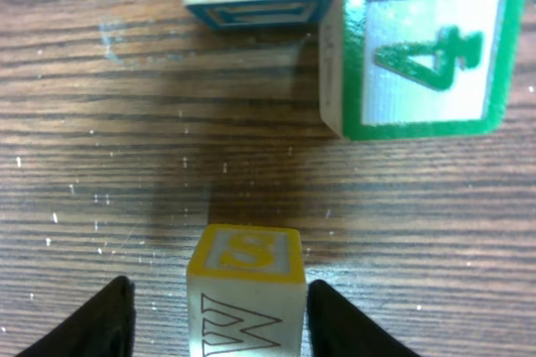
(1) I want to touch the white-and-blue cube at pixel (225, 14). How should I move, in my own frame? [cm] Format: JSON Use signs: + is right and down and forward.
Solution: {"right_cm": 0.0, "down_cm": -7.4, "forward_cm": 0.7}
